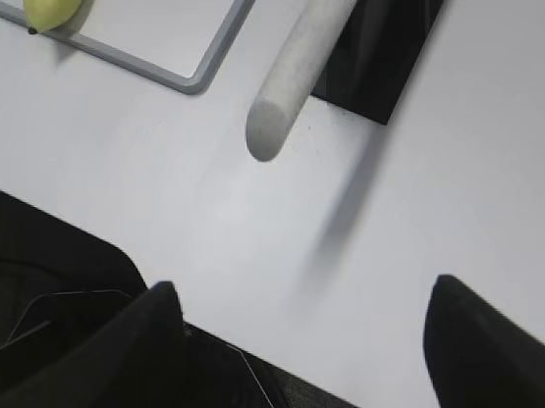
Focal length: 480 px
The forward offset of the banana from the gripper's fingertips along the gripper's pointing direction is 27.8 cm.
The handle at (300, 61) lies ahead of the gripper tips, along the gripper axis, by 11.4 cm.
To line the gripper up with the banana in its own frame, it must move 6.2 cm up.
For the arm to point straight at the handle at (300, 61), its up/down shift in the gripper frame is 4.9 cm up.
